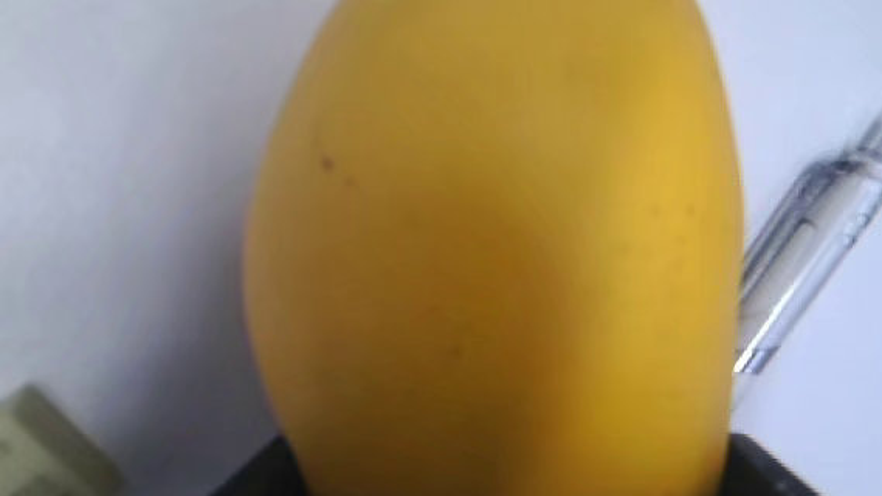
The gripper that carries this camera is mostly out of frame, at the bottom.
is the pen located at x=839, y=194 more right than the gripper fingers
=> yes
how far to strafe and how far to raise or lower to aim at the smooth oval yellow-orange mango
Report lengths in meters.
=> left by 0.002 metres and up by 0.052 metres
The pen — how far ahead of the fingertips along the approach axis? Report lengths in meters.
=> 0.036 metres
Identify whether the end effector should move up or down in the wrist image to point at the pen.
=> up
